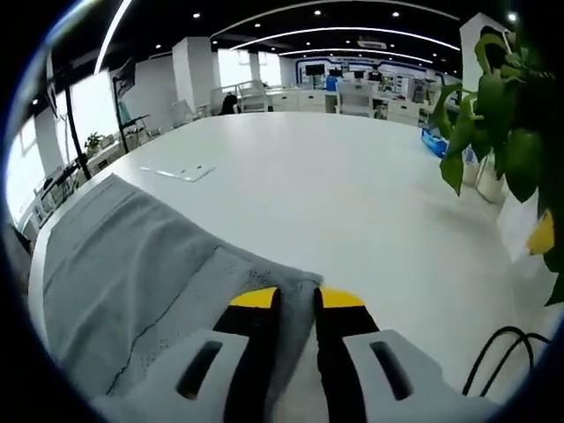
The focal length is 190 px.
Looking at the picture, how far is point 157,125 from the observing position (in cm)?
364.4

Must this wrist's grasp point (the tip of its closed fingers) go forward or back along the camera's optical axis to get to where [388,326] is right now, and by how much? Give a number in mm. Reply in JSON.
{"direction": "back", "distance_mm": 32}

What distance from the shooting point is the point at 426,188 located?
0.737 feet

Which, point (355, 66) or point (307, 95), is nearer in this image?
point (307, 95)

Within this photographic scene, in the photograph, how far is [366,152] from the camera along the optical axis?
331 mm

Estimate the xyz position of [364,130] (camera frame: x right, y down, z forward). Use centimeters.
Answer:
(20.7, -21.4, 46.9)

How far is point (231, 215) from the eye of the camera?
205mm

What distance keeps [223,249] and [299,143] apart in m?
0.298

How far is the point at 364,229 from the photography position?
174 millimetres

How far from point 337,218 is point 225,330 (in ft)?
0.499

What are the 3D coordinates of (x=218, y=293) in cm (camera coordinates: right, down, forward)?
(-5.7, 6.9, 12.7)

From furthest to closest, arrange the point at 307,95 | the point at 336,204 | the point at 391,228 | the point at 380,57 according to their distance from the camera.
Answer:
the point at 380,57 > the point at 307,95 > the point at 336,204 > the point at 391,228

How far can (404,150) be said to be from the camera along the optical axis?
34.6 centimetres

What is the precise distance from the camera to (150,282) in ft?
0.425

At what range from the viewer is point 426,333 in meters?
0.082

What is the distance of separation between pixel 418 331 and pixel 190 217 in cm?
25.9

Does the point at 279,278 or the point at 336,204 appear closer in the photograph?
the point at 279,278

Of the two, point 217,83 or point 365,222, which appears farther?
point 217,83

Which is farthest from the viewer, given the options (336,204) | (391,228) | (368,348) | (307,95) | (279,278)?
(307,95)

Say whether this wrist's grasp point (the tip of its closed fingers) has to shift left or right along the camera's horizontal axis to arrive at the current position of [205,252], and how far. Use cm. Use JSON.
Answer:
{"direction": "left", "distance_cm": 9.4}

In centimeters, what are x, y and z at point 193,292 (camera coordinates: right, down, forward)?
(-8.1, 7.1, 12.7)

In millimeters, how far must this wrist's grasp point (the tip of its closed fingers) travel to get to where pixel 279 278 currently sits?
23

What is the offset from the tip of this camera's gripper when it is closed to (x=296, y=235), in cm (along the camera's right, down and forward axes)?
(-0.6, -2.7, 4.7)

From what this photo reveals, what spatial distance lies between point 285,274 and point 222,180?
0.641 feet

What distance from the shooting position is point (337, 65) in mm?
5070

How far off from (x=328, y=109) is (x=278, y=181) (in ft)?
8.298

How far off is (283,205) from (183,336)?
6.65 inches
